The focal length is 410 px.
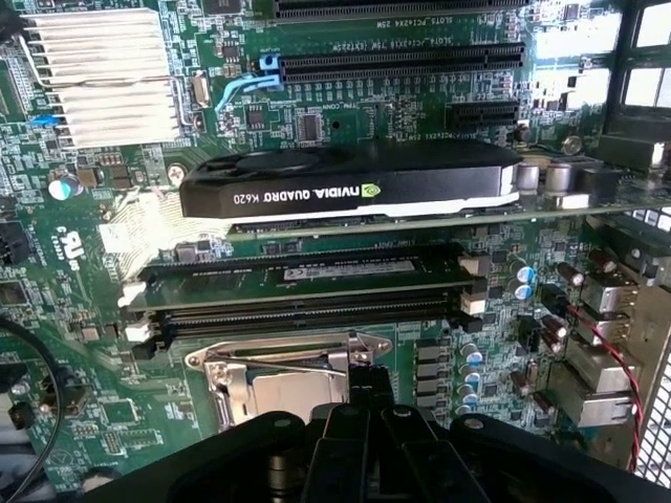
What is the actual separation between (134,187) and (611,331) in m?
0.225

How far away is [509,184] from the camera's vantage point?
0.107 m

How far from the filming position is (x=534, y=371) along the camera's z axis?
217 mm

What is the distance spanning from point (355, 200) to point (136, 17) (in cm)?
10.4

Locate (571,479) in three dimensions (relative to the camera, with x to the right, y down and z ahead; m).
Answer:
(0.045, 0.043, 0.078)

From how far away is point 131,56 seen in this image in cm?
14.3

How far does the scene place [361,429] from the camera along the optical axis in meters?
0.098

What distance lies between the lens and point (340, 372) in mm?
204

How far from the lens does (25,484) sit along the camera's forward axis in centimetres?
18.9

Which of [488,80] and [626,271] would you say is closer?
[488,80]

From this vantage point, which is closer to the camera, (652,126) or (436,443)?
(436,443)

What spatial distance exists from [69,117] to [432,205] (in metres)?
0.135

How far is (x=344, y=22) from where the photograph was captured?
0.150m

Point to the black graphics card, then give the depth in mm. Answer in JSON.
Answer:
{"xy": [346, 183], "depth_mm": 103}

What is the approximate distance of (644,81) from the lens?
0.501 feet

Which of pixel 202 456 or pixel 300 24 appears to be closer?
pixel 202 456

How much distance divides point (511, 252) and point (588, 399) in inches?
3.14

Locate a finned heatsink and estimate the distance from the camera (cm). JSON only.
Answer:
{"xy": [100, 73], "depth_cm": 14.5}

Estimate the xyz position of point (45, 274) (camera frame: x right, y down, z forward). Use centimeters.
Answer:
(-12.9, 0.8, 18.2)
